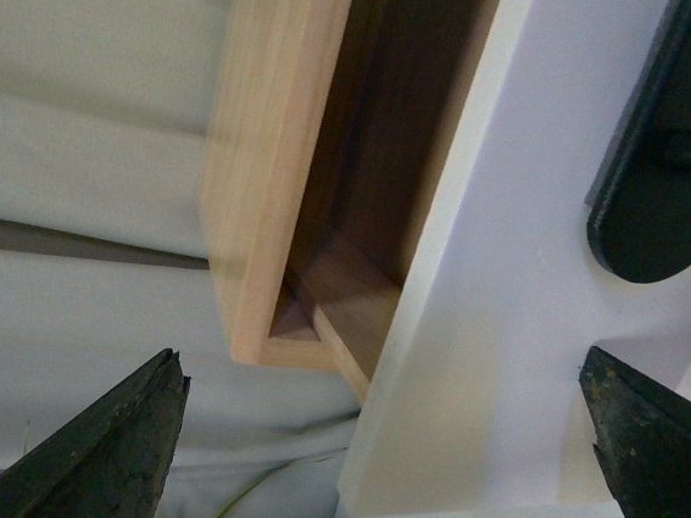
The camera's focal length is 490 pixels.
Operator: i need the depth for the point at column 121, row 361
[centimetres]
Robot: 39.3 cm.
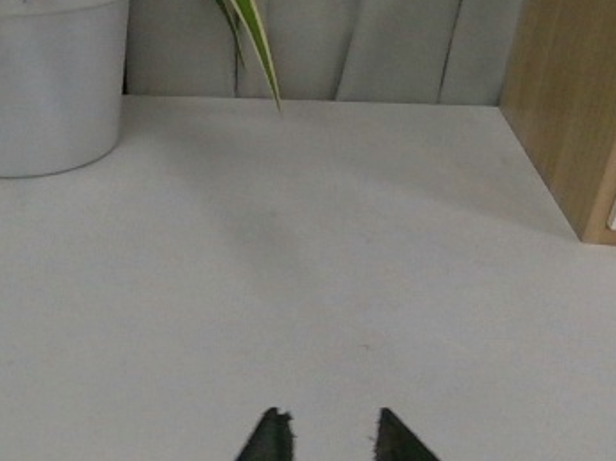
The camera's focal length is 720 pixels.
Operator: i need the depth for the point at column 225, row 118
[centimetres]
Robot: 60.7 cm.
